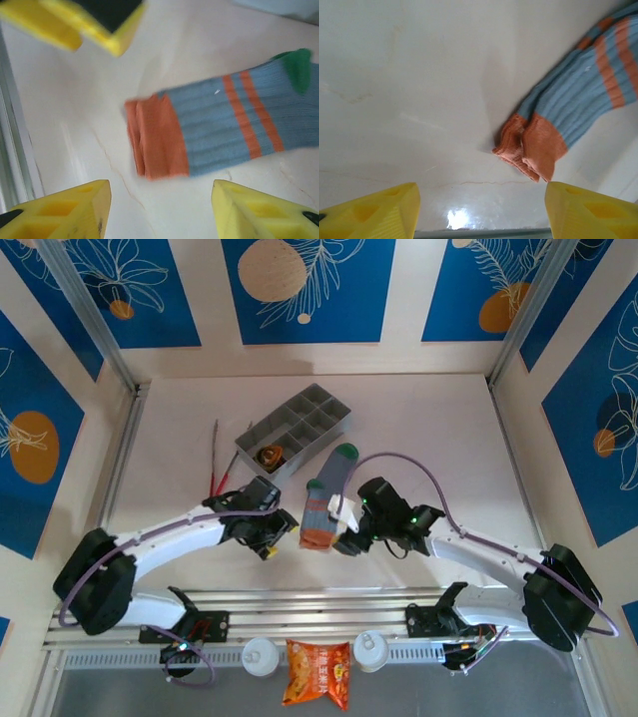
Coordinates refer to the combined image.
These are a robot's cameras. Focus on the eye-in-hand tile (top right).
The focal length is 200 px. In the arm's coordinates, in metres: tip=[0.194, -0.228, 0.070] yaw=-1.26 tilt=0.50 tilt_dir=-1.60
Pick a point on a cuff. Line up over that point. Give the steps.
Cuff: pixel (530, 146)
Where the gripper would land: (446, 132)
Error right in the picture ≈ 0.058 m
Error up in the picture ≈ -0.023 m
Picture right, in the arm's axes = (cos(yaw), sin(yaw)) = (cos(-1.26), sin(-1.26)) = (0.306, -0.952)
Picture up, in the arm's axes = (-sin(yaw), cos(yaw)) = (0.952, 0.306)
Move = error right * picture right + error up * picture up = 0.058 * (0.306, -0.952) + (-0.023) * (0.952, 0.306) = (-0.004, -0.062) m
Goal = tip + move = (0.194, -0.228) + (-0.004, -0.062) = (0.190, -0.290) m
Distance to move = sqrt((-0.004)^2 + (-0.062)^2) = 0.062 m
Lined up before moving (within 0.02 m)? 0.062 >= 0.02, so no
